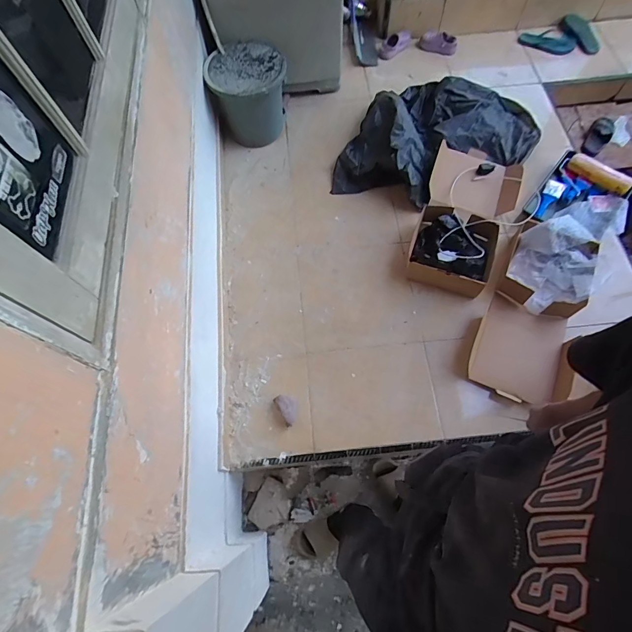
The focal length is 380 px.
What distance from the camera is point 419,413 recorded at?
1208 mm

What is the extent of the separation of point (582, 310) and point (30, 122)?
1531 mm

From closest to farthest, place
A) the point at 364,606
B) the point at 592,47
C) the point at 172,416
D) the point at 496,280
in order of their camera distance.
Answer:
the point at 364,606
the point at 172,416
the point at 496,280
the point at 592,47

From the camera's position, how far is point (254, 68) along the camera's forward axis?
143.9cm

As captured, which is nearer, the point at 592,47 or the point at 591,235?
the point at 591,235

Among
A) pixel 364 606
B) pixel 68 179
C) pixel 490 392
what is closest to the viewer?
pixel 68 179

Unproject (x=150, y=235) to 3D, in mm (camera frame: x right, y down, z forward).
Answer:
(-348, -170, 804)

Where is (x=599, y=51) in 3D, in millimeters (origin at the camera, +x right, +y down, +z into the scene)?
(1374, -1284, 1858)

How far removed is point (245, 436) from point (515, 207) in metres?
1.300

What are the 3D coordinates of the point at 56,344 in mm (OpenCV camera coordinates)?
(-322, 35, 475)

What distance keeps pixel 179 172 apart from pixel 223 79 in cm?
61.7

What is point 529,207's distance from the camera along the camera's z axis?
1.440 m

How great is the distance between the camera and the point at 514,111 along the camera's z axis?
5.337 ft

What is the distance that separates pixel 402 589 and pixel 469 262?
1.082 meters

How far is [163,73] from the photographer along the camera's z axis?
102.2cm

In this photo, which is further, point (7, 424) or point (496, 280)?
point (496, 280)

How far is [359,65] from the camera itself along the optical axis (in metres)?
1.823

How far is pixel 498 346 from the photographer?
1414mm

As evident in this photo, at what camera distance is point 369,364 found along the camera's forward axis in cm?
127.0

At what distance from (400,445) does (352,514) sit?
0.320 meters

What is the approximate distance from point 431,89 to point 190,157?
1.085 metres

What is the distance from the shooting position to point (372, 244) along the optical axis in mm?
1465

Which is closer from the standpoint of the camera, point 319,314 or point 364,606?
point 364,606
